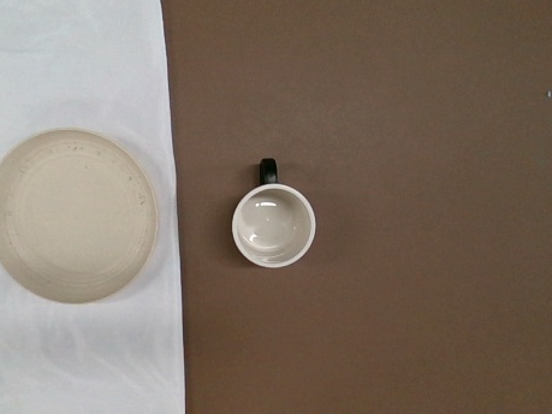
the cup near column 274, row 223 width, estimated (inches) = 4.1
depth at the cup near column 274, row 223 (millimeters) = 607
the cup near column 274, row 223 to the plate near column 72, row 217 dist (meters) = 0.266
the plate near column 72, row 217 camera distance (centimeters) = 61.7
